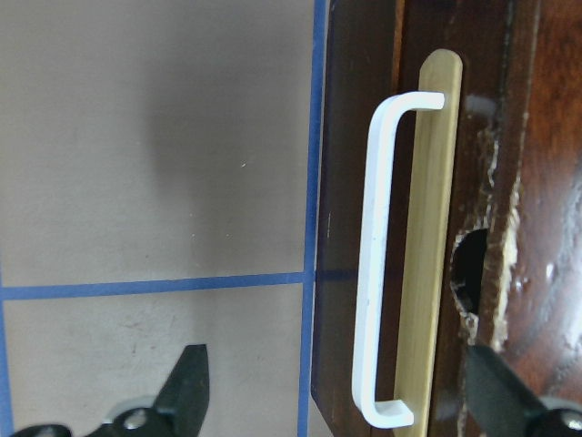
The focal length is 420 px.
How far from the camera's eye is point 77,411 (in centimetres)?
33.1

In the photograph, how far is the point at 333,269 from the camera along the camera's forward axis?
0.330 meters

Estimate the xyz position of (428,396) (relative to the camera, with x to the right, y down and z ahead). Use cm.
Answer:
(6.7, 8.7, 20.9)

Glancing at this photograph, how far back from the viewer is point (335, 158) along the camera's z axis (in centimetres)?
32.5

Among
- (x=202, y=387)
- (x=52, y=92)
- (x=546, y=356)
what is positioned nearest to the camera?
(x=202, y=387)

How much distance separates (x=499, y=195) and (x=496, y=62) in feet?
0.172

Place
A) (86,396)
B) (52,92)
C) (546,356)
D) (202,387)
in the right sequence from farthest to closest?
(86,396), (52,92), (546,356), (202,387)

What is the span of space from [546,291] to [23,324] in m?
0.336

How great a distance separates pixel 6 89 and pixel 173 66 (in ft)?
0.366

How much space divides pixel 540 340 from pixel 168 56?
0.290 meters

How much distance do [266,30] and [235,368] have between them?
27.8 centimetres

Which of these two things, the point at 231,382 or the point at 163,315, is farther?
the point at 231,382

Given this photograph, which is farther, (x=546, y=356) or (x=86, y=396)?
(x=86, y=396)

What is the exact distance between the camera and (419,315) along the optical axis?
0.686 feet

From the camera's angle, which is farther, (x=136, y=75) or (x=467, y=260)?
(x=136, y=75)

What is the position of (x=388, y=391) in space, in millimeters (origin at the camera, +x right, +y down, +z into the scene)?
(54, 98, 240)

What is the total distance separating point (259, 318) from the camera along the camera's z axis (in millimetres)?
361

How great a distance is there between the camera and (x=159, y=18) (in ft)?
0.995

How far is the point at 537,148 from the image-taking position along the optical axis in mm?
156

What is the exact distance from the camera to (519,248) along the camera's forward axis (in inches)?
6.37

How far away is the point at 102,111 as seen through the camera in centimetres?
30.2

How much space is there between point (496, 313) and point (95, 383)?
0.992 feet

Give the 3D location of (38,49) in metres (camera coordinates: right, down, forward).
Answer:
(-0.173, -0.116, 0.285)
